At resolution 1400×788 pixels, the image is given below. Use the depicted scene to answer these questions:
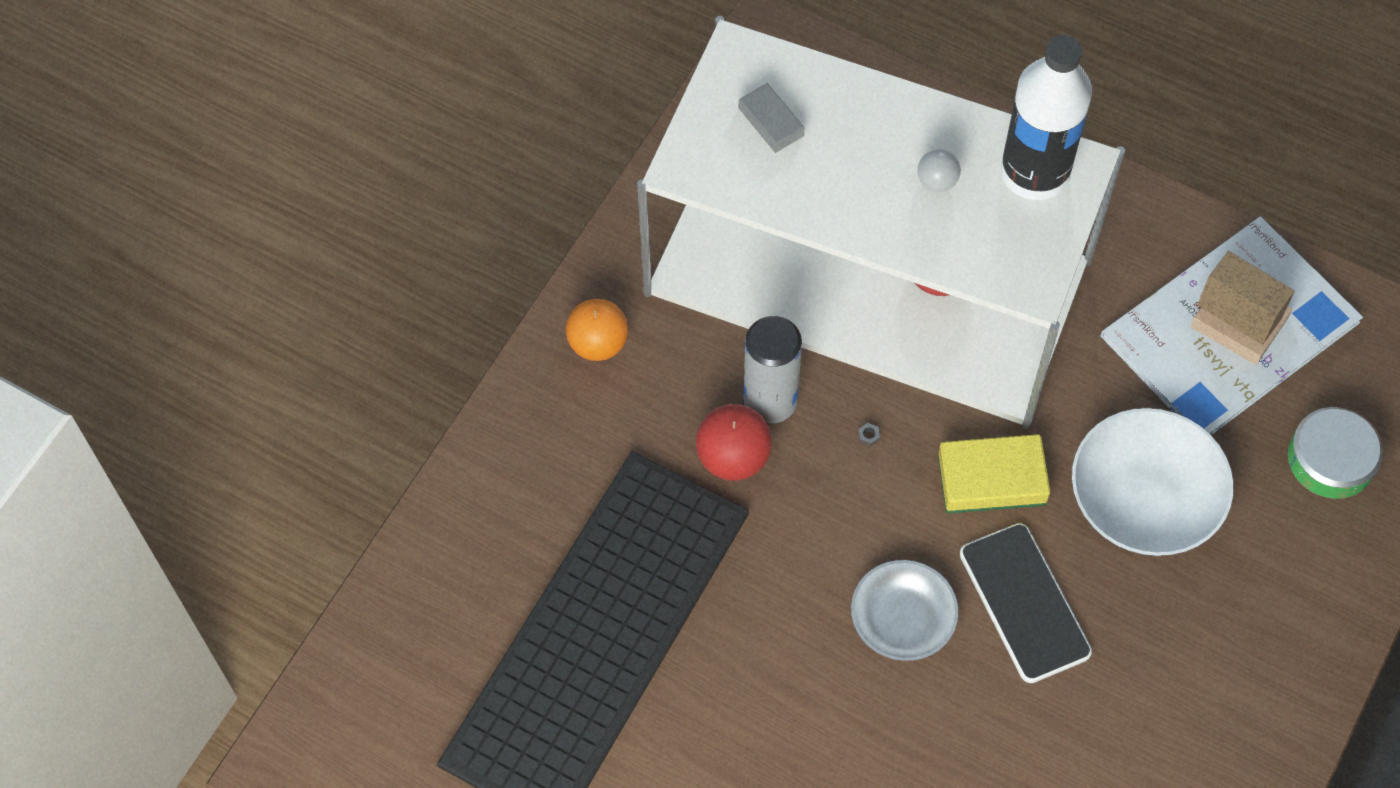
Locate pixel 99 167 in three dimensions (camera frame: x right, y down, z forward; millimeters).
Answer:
(-890, -336, 3402)

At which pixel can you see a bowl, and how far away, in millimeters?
[1152, 481], 2219 millimeters

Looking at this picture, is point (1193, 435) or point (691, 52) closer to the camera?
point (1193, 435)

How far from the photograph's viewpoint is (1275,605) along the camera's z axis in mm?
2167

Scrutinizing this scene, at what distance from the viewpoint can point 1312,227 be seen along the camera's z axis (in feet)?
10.976

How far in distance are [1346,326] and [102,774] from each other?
1.523 m

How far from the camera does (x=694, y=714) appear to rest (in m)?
2.124

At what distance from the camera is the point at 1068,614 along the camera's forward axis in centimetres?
215.6

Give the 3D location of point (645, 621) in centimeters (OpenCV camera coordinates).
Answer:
(-5.1, 21.3, 214.6)

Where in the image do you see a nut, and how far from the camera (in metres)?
[869, 429], 2.244 metres

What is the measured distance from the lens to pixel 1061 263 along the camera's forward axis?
2.085 metres

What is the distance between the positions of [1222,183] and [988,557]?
1377mm

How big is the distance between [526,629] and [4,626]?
0.575 meters

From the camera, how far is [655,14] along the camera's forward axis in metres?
3.516

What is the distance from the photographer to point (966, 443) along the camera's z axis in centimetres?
221.0

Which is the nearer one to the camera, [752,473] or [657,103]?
[752,473]

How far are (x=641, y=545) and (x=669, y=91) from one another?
1.407 meters

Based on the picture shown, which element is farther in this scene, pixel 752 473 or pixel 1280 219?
pixel 1280 219

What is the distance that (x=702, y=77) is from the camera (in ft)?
7.138
